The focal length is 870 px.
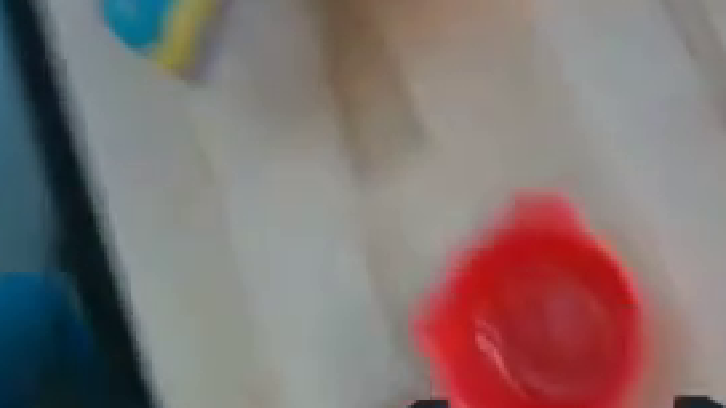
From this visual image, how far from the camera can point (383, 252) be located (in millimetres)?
288

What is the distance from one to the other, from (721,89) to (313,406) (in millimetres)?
163

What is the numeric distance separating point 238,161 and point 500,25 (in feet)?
0.349

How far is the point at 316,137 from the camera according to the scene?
31.1 centimetres

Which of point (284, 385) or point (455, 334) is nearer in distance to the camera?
point (455, 334)

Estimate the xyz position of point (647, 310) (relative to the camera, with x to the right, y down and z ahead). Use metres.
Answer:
(0.082, 0.031, 0.241)

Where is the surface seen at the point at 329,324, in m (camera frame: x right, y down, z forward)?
(-0.010, 0.040, 0.292)

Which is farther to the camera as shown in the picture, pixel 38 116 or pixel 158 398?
pixel 38 116

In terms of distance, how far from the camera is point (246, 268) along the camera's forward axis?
1.027ft

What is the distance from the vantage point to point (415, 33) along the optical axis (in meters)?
0.301

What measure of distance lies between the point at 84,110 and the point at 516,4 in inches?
7.16

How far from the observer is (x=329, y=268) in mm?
297

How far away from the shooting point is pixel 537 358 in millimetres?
245

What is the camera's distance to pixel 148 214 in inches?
13.39

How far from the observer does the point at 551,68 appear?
0.898ft

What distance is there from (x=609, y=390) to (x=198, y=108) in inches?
7.61

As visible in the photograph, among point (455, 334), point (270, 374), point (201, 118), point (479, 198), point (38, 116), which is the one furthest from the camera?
point (38, 116)

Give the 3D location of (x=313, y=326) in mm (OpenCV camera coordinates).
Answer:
(-16, 42, 294)

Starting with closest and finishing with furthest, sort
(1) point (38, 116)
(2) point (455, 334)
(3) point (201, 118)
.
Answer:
1. (2) point (455, 334)
2. (3) point (201, 118)
3. (1) point (38, 116)

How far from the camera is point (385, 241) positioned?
28.9cm

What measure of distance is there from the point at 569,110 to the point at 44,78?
0.744 feet

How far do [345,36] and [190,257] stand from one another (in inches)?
3.82

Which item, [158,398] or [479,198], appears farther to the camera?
[158,398]
